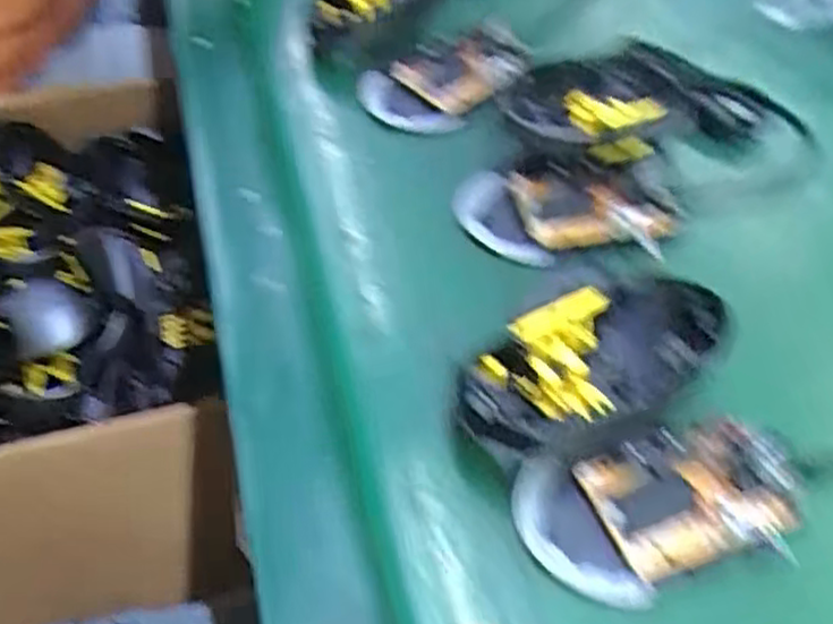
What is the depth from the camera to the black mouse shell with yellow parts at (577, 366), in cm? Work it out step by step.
Edge pixels: (463, 426), (718, 296)
Real span parallel to the image plane ≈ 12.2 cm
Span in pixels = √((718 - 463)² + (426 - 296)²) = 286 px
Focal length ≈ 810 px
Depth = focal length × real span / span in pixels = 810 × 12.2 / 286 = 34.6 cm
